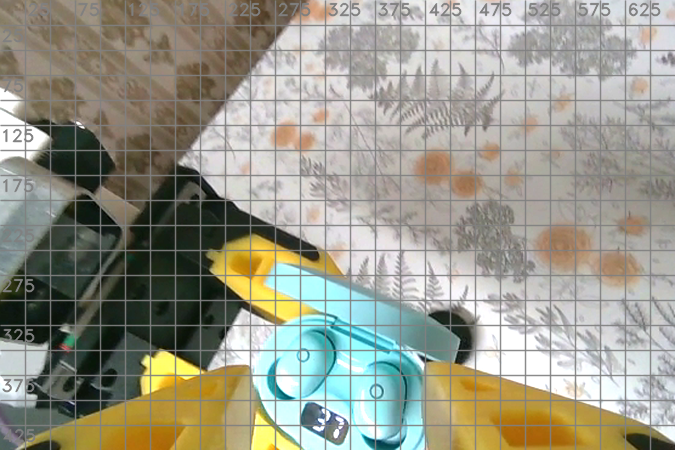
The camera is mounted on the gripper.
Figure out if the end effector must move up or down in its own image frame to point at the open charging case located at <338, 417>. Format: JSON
{"answer": "down"}

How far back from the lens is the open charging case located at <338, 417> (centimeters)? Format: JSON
{"answer_cm": 14.3}

